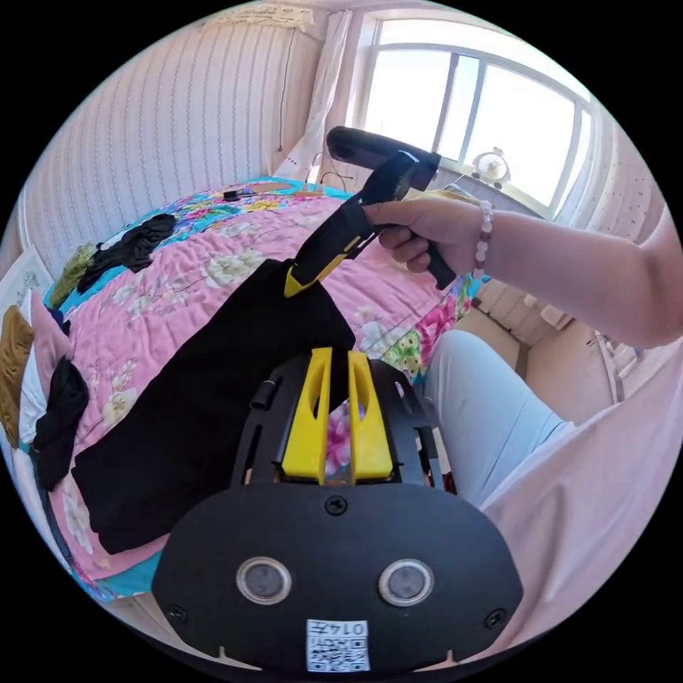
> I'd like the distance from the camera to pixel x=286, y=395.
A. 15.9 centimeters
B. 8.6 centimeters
B
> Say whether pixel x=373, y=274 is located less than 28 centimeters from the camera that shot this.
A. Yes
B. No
B
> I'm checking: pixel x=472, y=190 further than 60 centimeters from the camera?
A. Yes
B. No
A
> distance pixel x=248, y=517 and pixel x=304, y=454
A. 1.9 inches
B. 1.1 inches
B
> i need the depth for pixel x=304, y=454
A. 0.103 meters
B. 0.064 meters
B
